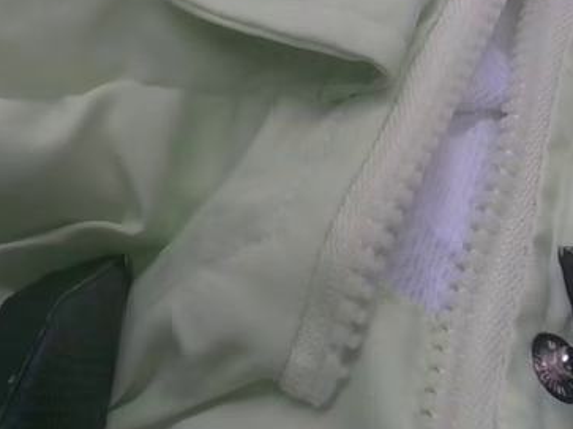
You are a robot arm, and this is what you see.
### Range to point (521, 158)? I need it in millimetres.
around 96 millimetres

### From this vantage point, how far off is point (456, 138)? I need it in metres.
around 0.095 metres

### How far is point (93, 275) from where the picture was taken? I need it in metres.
around 0.081 metres

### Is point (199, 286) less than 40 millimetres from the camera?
no

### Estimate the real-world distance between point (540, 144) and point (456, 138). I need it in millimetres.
around 14 millimetres

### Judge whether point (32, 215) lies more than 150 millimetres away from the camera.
no

